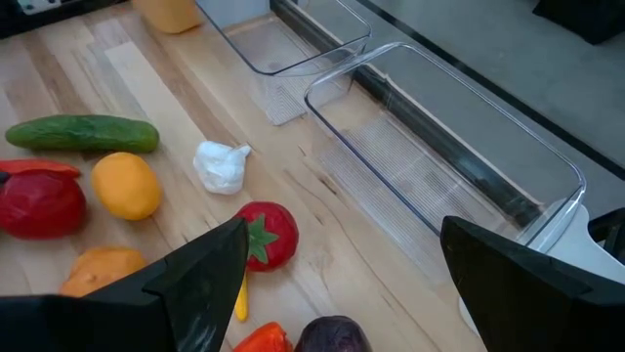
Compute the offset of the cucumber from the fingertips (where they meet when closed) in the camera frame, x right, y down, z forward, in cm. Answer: [-29.9, -7.0, 24.3]
